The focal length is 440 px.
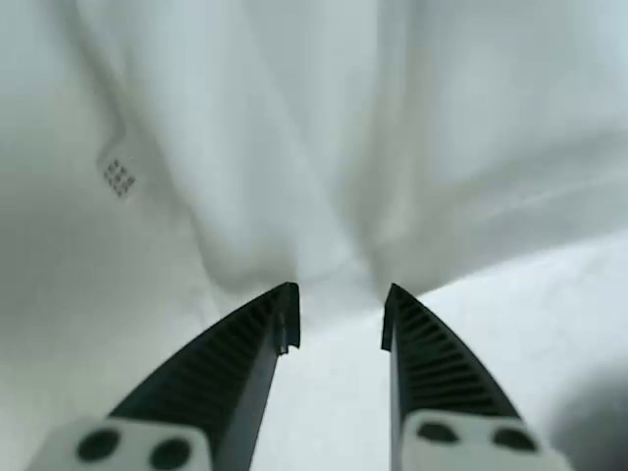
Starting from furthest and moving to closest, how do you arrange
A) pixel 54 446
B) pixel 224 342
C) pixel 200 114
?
1. pixel 200 114
2. pixel 224 342
3. pixel 54 446

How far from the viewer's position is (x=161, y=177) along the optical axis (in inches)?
5.40

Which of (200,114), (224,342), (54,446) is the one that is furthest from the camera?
(200,114)

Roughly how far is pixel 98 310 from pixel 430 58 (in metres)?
0.13

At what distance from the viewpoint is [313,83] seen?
5.23 inches

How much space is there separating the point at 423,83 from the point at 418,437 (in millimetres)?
102

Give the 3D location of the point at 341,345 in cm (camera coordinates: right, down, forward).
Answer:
(0.7, 3.9, 15.7)

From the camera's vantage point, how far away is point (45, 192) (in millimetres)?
135

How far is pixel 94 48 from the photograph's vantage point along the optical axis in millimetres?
125

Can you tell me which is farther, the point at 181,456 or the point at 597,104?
the point at 597,104

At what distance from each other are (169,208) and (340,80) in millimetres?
66

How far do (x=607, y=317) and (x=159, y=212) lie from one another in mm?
162

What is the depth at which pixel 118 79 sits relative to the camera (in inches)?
5.05

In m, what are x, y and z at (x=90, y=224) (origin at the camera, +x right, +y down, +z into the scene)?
(-0.073, -0.004, 0.139)

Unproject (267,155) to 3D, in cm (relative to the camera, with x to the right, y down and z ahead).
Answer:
(-1.7, -2.5, 13.8)

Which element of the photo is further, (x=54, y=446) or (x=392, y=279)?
(x=392, y=279)

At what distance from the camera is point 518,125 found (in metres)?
0.14

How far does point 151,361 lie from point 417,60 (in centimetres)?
13.1

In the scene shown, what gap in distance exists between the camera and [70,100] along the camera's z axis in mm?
129

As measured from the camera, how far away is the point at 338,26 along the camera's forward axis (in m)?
0.13

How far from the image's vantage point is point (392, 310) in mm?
122

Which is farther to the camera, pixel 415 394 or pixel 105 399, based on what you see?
pixel 105 399

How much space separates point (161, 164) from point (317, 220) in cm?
5.1
